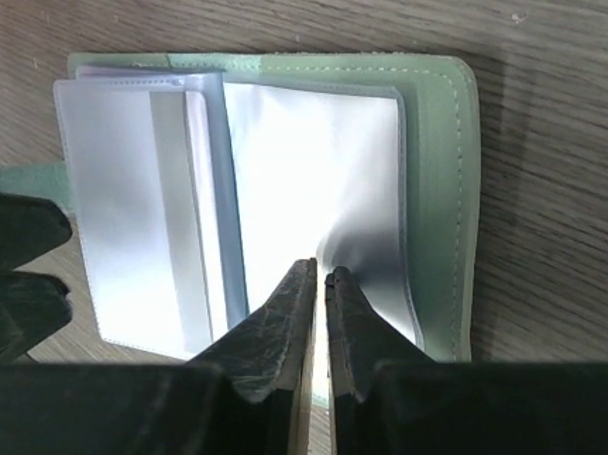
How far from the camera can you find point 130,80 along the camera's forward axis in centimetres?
16.3

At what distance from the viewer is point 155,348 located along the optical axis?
7.56 inches

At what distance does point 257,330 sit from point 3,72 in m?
0.21

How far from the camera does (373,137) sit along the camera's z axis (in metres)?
0.13

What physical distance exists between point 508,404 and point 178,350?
16.7 cm

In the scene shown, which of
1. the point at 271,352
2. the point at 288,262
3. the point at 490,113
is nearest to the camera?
the point at 271,352

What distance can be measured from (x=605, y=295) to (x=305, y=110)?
0.08 meters

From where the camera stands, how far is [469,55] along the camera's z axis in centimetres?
11.4

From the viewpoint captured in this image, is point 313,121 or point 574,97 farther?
point 313,121

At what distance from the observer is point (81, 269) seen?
0.25 m

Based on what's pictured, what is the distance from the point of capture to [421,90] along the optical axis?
0.395 feet

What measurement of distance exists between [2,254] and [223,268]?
78mm

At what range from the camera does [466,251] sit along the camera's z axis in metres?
0.13

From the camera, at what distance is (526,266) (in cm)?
12.0

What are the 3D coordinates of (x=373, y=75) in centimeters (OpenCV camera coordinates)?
(1.6, -3.6, 12.7)

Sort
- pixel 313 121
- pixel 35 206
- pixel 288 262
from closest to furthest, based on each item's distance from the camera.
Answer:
pixel 313 121 < pixel 288 262 < pixel 35 206

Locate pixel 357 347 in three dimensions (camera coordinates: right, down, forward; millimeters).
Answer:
(9, 19, 88)

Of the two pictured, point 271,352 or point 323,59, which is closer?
point 271,352

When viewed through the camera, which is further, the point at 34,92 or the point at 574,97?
the point at 34,92

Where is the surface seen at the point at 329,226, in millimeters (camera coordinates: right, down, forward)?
(7, 0, 147)

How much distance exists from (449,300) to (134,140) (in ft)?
0.34

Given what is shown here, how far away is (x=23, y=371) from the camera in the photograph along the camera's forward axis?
0.115 feet

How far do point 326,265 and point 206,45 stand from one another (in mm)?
73
